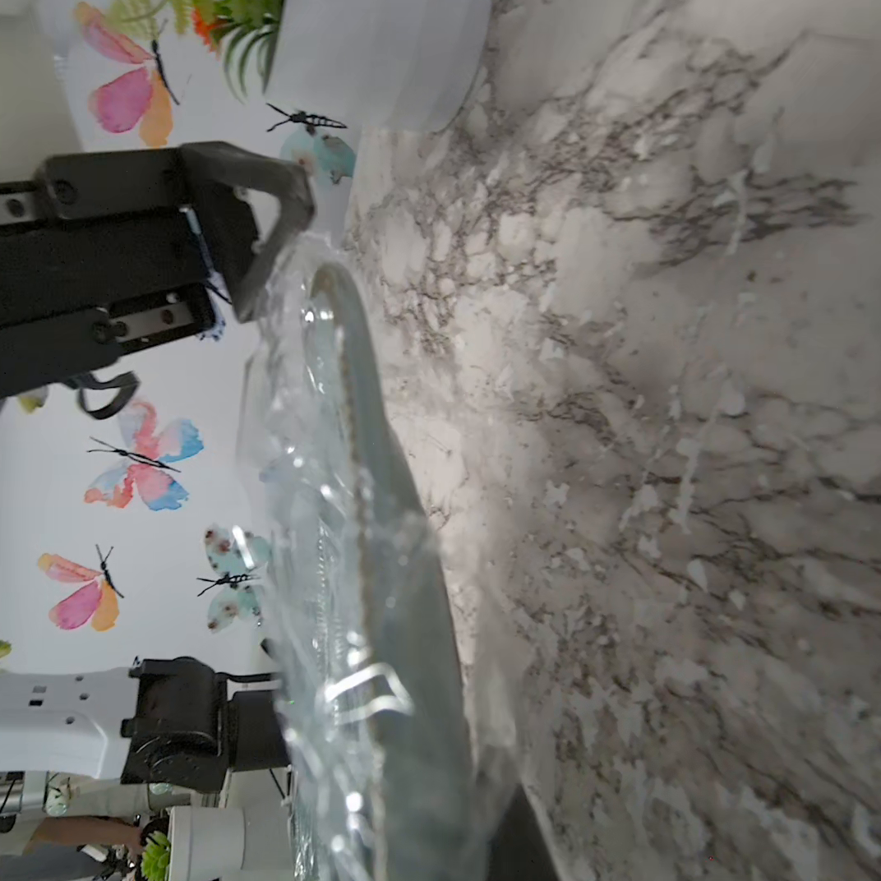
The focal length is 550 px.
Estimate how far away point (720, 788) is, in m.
0.151
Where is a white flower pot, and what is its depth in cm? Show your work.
Location: (381, 44)
Opposite edges: (278, 43), (479, 58)
Size in the image = √((479 − 278)² + (58 − 43)²) = 202 px
Actual size ≈ 11.7 cm
Distance = focal length × actual size ÷ size in the image = 550 × 11.7 ÷ 202 = 31.9 cm
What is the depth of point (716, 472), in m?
0.162
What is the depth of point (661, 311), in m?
0.187
